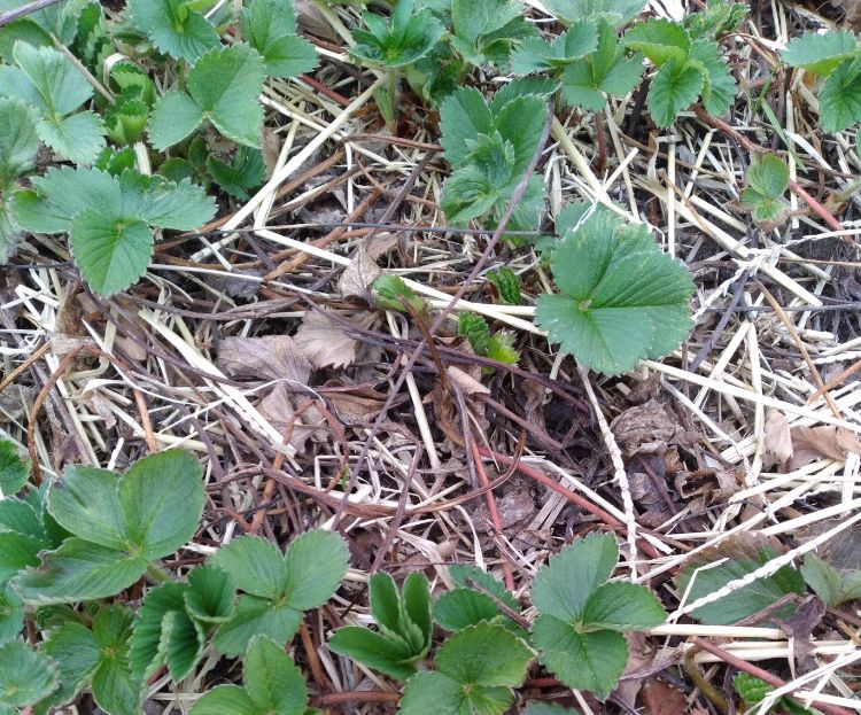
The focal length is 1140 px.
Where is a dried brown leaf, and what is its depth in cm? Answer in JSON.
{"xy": [263, 358], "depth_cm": 58.1}
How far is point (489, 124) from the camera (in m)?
0.608
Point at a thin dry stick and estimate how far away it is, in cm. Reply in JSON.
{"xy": [448, 308], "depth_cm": 58.1}
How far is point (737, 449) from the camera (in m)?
0.585
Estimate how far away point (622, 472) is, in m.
0.565
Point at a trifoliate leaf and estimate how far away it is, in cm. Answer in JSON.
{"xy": [109, 217], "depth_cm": 57.4}
